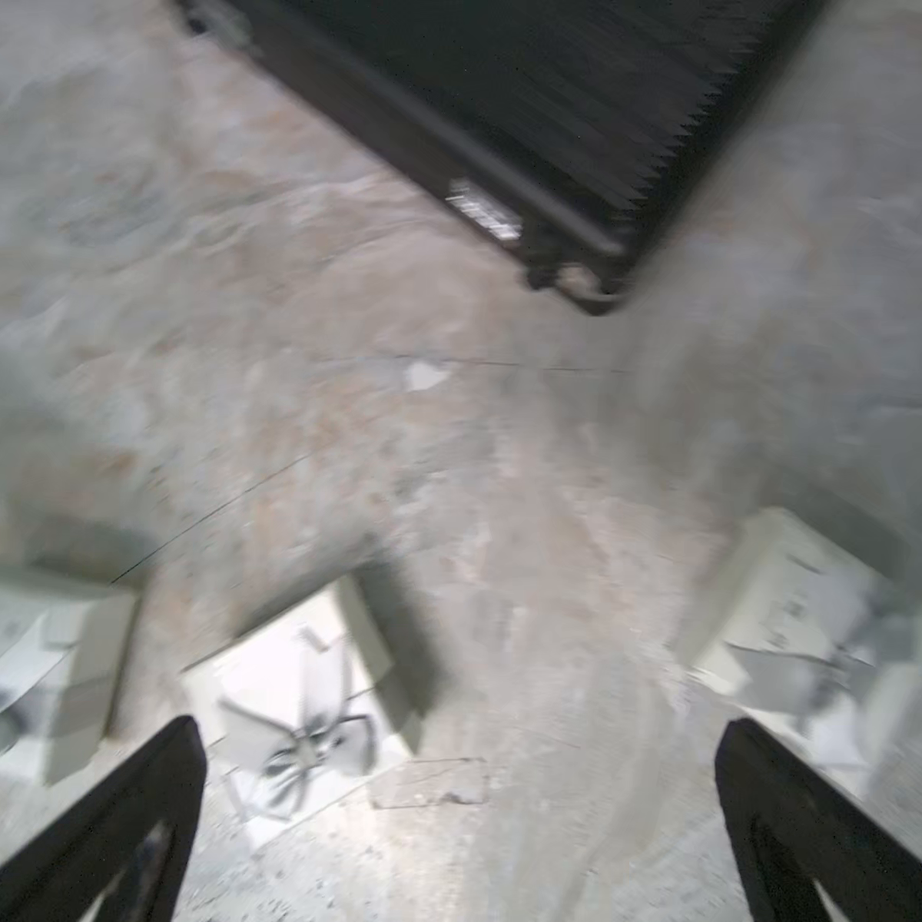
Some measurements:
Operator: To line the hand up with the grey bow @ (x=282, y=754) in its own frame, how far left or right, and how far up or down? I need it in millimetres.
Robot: 69 mm left; 103 mm down
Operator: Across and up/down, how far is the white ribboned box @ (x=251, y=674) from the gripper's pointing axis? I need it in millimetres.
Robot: 83 mm left; 81 mm down
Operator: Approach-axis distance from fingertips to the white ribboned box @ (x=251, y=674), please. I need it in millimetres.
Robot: 89 mm
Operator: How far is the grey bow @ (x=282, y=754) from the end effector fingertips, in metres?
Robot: 0.14 m
